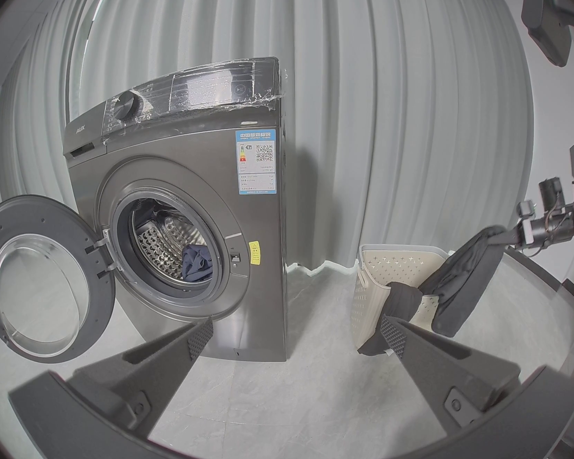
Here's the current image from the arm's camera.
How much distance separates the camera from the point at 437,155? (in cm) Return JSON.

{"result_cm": 82.1}

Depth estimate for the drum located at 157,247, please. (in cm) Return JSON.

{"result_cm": 61.4}

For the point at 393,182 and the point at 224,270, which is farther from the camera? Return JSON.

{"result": "point at 393,182"}

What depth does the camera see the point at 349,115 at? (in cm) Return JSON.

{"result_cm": 76.0}

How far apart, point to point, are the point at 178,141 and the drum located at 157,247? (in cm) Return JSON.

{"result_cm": 50.9}

